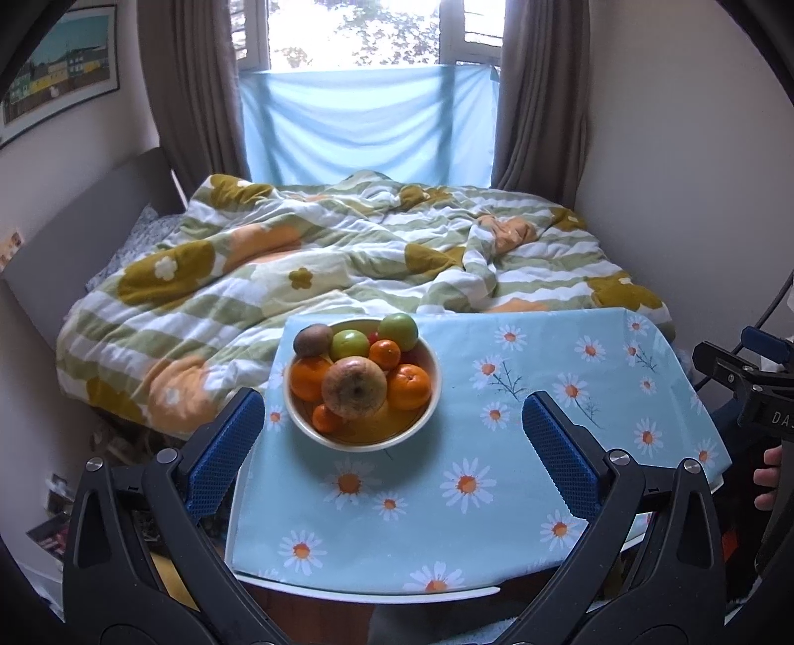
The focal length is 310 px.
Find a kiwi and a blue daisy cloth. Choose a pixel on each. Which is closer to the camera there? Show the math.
Kiwi: at (312, 341), depth ~ 36.1 cm
Blue daisy cloth: at (461, 507), depth ~ 27.7 cm
Compare the depths: 27.7 < 36.1
Answer: blue daisy cloth
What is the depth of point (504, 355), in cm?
43.2
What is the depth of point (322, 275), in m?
0.821
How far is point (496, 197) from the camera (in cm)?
127.6
